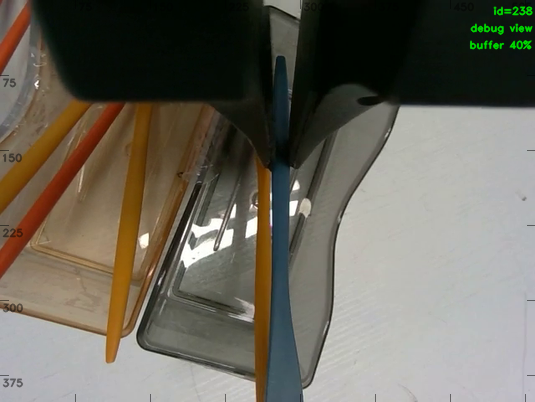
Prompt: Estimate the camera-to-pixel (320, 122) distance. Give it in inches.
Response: 3.7 in

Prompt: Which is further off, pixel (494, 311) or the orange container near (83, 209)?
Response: pixel (494, 311)

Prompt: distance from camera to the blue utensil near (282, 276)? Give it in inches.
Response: 5.3 in

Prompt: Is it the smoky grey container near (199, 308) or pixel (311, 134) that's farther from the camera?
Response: the smoky grey container near (199, 308)

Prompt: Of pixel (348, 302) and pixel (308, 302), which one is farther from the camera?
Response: pixel (348, 302)

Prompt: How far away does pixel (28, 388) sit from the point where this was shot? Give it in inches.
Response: 7.1 in

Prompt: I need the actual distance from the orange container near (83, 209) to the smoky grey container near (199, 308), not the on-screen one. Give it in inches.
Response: 3.5 in

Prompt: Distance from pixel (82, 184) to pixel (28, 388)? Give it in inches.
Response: 4.6 in

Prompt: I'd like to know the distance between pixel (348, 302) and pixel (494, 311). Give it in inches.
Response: 4.7 in

